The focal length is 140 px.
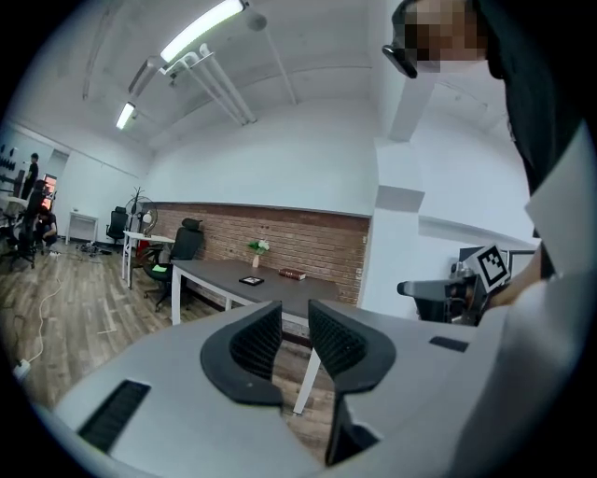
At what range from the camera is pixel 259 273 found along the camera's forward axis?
123.6cm

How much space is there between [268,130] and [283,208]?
4.073 ft

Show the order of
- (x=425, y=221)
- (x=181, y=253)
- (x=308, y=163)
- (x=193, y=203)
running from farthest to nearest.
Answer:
(x=193, y=203)
(x=181, y=253)
(x=308, y=163)
(x=425, y=221)

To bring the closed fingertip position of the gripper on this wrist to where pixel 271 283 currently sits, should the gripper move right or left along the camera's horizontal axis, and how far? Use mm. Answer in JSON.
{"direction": "left", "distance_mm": 190}

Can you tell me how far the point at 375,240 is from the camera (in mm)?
1114

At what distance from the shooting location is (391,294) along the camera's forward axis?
1.006m

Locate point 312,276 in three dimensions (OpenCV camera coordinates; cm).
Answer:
(15.8, 42.0, 141.7)

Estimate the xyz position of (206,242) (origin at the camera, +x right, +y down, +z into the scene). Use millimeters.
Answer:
(-1358, 90, 1908)

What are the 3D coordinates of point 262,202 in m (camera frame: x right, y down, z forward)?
(-0.387, -0.388, 1.544)

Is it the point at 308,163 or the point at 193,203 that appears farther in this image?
the point at 193,203

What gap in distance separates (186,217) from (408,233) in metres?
3.203

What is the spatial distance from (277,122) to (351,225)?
1.760 metres

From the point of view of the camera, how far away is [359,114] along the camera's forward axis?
1.367 metres

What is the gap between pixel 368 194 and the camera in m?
1.241

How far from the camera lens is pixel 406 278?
3.242 ft

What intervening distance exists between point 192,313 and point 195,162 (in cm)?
254.9

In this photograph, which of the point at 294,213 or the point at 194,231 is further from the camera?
the point at 194,231

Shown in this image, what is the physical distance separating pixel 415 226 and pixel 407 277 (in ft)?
1.495

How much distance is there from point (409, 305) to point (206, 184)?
291.2cm

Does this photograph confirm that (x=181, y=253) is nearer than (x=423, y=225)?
No

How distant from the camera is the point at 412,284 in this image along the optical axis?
179 millimetres

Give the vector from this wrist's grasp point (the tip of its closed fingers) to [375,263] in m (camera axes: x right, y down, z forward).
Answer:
(0.657, 0.179, 0.976)

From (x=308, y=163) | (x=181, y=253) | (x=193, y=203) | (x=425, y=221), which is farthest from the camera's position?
(x=193, y=203)

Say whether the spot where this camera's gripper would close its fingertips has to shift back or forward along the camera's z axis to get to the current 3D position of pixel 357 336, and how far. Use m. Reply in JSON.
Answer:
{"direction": "back", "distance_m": 0.045}

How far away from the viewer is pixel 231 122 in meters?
2.000

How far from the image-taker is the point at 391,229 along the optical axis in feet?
3.560

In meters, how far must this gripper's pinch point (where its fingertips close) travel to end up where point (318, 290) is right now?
0.954
